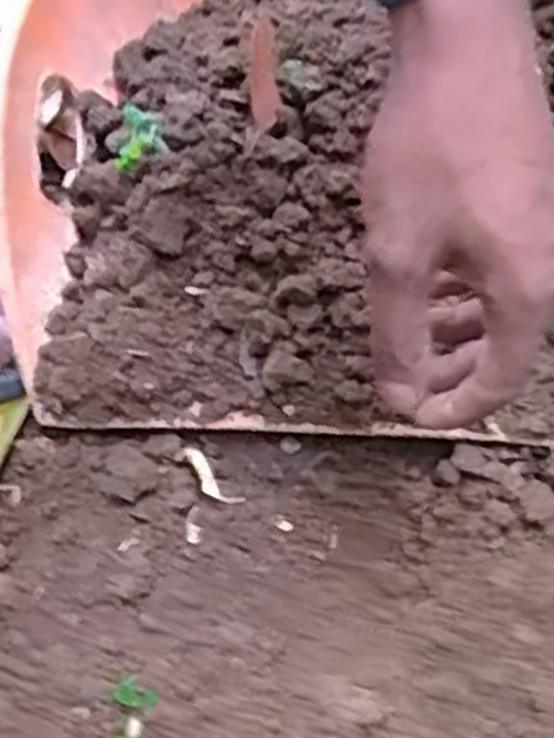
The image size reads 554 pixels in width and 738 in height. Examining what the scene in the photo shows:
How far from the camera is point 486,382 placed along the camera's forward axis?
35.5cm

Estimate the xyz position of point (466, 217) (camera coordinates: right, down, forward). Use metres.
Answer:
(0.062, -0.049, 0.310)

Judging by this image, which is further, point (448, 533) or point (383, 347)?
point (448, 533)

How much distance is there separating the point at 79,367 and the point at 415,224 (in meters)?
0.258

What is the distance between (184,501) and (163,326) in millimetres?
99

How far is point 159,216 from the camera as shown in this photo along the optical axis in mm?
528

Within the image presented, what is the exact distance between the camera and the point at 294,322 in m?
0.522

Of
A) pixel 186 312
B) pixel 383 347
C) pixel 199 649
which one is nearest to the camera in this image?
pixel 383 347

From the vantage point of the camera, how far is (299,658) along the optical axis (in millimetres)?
478

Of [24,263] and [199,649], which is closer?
[199,649]

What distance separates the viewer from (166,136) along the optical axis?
538 millimetres

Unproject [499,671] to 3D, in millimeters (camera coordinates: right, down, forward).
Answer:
(117, 160, 474)

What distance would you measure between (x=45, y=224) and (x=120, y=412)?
0.134 meters

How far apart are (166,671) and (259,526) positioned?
93 millimetres

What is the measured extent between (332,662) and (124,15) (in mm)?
438

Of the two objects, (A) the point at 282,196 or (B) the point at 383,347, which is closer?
(B) the point at 383,347

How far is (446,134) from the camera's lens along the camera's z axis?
0.306m

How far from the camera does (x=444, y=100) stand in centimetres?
30.3

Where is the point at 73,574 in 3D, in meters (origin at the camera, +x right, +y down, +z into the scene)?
(-0.112, 0.113, 0.508)

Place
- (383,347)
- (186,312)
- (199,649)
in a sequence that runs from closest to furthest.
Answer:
(383,347) → (199,649) → (186,312)

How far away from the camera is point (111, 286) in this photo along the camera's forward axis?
1.774 feet

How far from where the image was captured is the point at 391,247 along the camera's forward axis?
12.51 inches

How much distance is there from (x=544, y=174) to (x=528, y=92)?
0.085 ft
